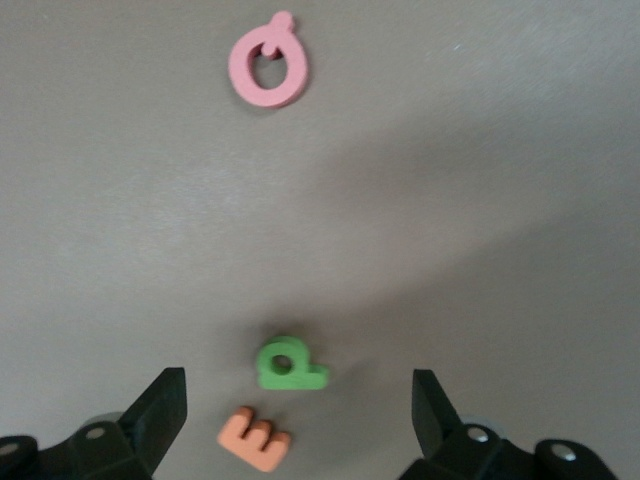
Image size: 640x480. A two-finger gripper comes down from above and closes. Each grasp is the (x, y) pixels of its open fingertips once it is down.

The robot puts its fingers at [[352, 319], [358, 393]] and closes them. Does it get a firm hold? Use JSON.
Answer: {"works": false, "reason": "misses"}

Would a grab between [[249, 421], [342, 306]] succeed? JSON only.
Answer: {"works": false, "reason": "blocked"}

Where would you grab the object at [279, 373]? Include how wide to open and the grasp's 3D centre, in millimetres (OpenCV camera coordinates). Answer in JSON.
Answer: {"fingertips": [[287, 323], [296, 396]], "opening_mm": 38, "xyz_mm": [-15, 57, 189]}

